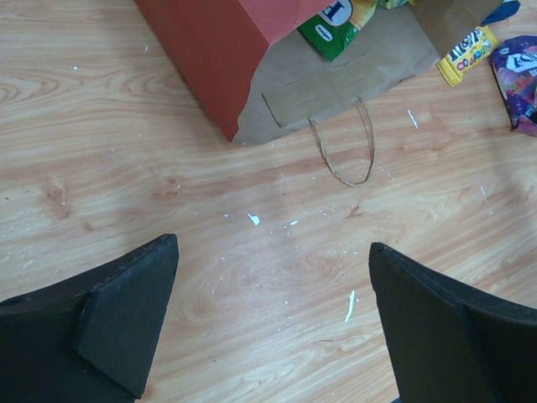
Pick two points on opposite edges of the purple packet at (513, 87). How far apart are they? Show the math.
Actual size ≈ 14.0 cm
Endpoints: (513, 38), (513, 131)
Size in pixels = 131 - 38 = 93 px
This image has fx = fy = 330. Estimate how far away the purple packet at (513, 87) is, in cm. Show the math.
Distance = focal length · actual size / size in pixels = 330 · 14.0 / 93 = 49.7 cm
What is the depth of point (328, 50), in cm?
37.4
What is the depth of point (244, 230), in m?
0.316
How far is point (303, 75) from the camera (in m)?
0.367
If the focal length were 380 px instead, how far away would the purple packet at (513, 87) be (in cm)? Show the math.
Distance = focal length · actual size / size in pixels = 380 · 14.0 / 93 = 57.2 cm
